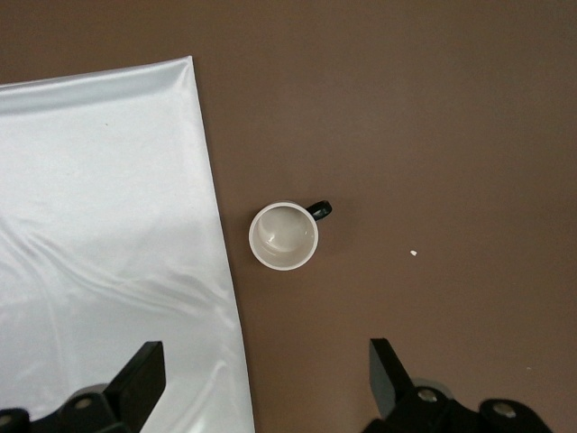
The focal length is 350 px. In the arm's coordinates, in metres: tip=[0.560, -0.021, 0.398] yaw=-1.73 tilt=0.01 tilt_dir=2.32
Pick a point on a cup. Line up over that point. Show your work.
Cup: at (283, 234)
Where the gripper would land: (283, 223)
Gap right in the image: about 0.000 m
Gap up in the image: about -0.018 m
Image right, in the arm's axes = (cos(yaw), sin(yaw)) = (cos(-1.73), sin(-1.73)) = (-0.159, -0.987)
Image up, in the arm's axes = (-sin(yaw), cos(yaw)) = (0.987, -0.159)
Move = gap right * image right + gap up * image up = 0.000 * (-0.159, -0.987) + (-0.018) * (0.987, -0.159) = (-0.018, 0.003) m
Target = tip + move = (0.560, -0.021) + (-0.018, 0.003) = (0.542, -0.018) m
Distance to move = sqrt((-0.018)^2 + 0.003^2) = 0.018 m
Lined up already (within 0.02 m)? 0.018 < 0.02, so yes
